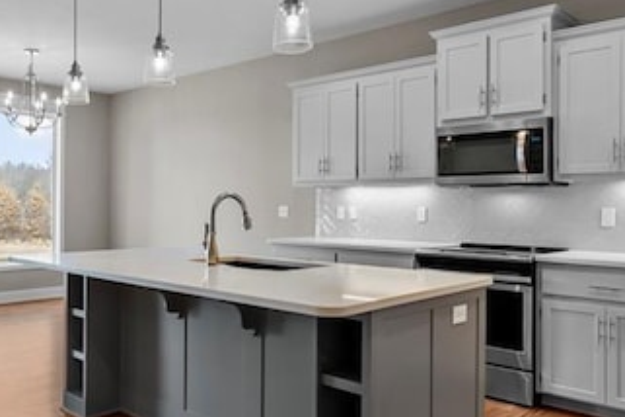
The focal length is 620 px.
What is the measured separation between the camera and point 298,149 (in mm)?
5574

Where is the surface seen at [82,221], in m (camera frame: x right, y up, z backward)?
(-3.04, -0.17, -7.92)

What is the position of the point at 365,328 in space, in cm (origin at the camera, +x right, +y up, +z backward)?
(17, -41, -216)

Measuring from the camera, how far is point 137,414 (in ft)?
11.4

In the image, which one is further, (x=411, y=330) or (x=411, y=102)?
(x=411, y=102)

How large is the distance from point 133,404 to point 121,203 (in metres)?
4.91

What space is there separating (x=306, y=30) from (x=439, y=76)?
2134 millimetres

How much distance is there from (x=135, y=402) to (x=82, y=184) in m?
5.06

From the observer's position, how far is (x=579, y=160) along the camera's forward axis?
407 cm

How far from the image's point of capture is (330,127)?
17.5ft

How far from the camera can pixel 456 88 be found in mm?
4476

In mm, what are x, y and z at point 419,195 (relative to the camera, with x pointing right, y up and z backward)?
(842, 103, -5166)

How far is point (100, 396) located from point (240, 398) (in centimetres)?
106

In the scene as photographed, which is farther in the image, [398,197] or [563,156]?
[398,197]

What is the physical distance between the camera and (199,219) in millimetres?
7023

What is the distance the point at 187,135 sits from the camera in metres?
7.11

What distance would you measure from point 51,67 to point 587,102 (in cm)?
529

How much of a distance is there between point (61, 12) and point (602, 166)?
400 centimetres

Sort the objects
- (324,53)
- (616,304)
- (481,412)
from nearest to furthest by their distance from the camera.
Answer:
(481,412) → (616,304) → (324,53)

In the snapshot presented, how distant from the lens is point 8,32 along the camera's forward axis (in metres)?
5.22

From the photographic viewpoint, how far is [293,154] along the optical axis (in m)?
5.83

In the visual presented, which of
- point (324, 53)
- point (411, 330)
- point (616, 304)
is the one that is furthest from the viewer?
point (324, 53)

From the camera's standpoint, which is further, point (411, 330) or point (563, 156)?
point (563, 156)
